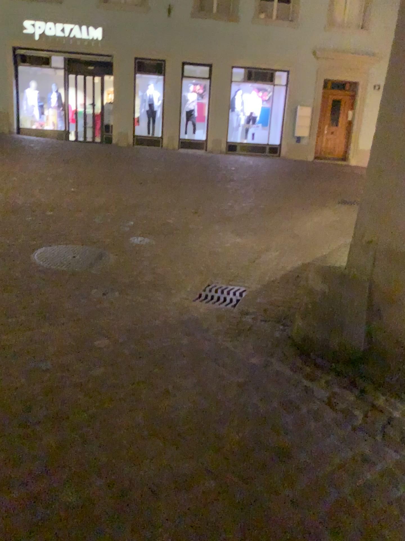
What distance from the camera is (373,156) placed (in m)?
2.68

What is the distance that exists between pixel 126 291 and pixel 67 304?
0.52 metres

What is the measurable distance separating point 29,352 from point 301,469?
1563mm

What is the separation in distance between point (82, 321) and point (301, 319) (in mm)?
1446

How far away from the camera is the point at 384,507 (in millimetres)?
1762

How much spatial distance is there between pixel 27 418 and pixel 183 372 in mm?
850

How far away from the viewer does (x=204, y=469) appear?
1812 millimetres

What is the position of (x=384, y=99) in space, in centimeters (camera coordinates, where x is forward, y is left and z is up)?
(255, -104, 94)

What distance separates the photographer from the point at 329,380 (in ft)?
8.48

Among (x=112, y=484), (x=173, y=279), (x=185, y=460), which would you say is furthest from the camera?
(x=173, y=279)

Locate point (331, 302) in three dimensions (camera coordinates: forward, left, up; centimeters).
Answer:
(275, -80, -23)

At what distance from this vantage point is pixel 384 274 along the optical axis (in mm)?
2688

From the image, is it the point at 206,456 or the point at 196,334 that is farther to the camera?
the point at 196,334

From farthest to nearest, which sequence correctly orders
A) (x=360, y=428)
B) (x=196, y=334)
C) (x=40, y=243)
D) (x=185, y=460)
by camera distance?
(x=40, y=243) → (x=196, y=334) → (x=360, y=428) → (x=185, y=460)

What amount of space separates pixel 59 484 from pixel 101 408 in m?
0.48

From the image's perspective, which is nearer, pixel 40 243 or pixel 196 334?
pixel 196 334

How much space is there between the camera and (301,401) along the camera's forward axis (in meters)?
2.36

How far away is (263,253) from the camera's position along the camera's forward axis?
15.7ft

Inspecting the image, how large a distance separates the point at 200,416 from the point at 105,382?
1.75 ft

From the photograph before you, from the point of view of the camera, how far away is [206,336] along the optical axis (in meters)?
2.96

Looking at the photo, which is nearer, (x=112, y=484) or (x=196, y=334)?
(x=112, y=484)

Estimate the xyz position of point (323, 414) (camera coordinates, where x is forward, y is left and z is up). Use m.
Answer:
(2.29, -0.62, -0.77)

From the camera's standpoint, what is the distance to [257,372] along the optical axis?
2580 mm
